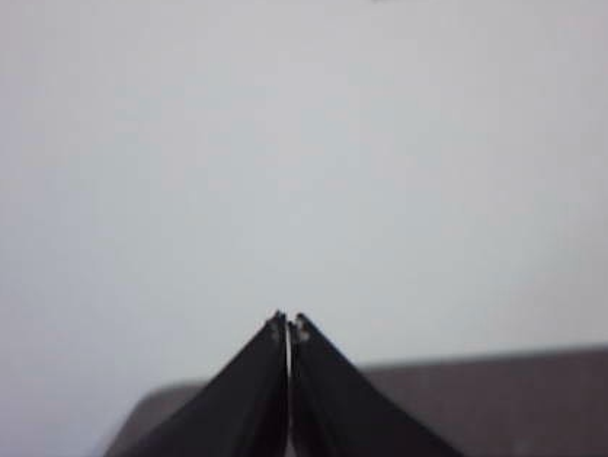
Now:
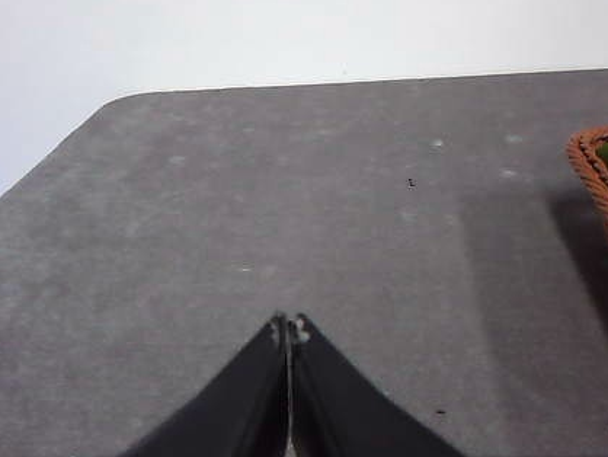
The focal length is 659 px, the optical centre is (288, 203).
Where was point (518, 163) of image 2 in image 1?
out of view
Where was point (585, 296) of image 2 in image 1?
out of view
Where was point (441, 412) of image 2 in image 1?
out of view
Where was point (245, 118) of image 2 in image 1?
hidden
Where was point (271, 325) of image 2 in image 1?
on the gripper
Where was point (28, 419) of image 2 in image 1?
out of view
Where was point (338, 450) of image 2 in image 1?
on the gripper
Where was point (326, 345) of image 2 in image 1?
on the gripper
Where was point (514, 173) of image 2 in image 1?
out of view
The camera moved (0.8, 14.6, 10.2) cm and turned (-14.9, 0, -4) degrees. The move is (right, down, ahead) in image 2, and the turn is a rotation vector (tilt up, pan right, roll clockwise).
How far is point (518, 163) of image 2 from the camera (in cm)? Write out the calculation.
In image 1: out of view, so can't triangulate
Depth ~ 53.3 cm
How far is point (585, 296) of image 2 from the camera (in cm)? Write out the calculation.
In image 1: out of view, so can't triangulate
Depth ~ 37.1 cm
